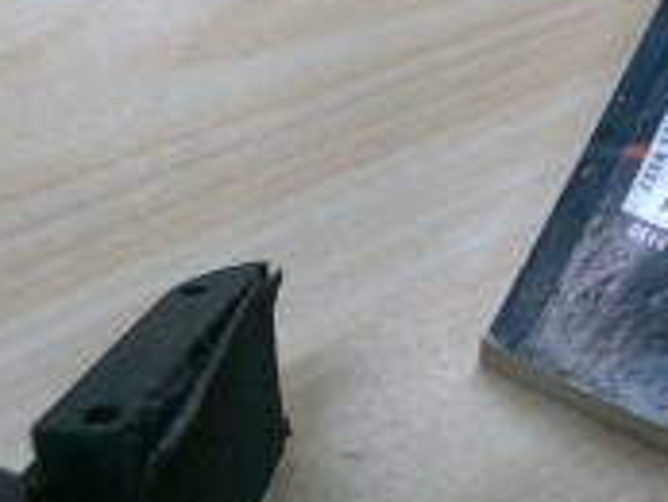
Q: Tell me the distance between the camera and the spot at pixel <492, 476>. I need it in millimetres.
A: Around 106 mm.
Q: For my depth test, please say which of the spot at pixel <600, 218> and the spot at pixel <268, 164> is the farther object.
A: The spot at pixel <268, 164>.
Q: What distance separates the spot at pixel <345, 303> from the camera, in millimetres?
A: Around 119 mm.
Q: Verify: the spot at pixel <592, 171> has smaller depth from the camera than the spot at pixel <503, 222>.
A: Yes.
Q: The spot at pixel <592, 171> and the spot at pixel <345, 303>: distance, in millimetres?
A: Around 40 mm.
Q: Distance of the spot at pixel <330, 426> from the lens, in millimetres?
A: Around 112 mm.
